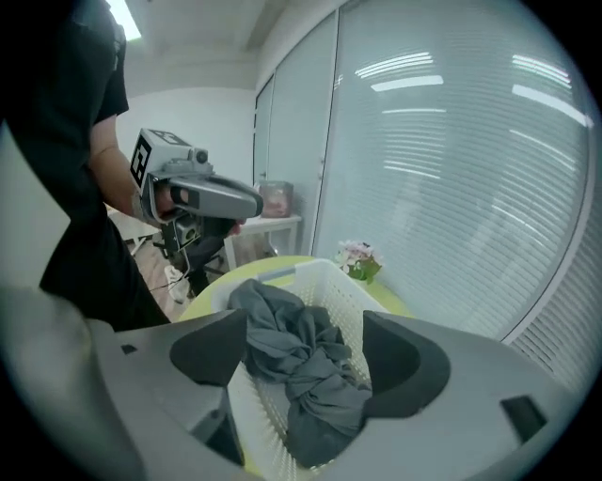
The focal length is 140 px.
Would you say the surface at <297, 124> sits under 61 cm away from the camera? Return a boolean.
false
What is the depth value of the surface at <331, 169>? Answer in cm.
Roughly 77.3 cm from the viewpoint.
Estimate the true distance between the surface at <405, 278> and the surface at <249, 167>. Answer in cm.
It's about 271.3 cm.
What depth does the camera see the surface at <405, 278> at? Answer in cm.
Roughly 50.9 cm from the viewpoint.
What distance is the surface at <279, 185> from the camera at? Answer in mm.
I'd say 979 mm.
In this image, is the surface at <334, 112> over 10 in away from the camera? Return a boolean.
true
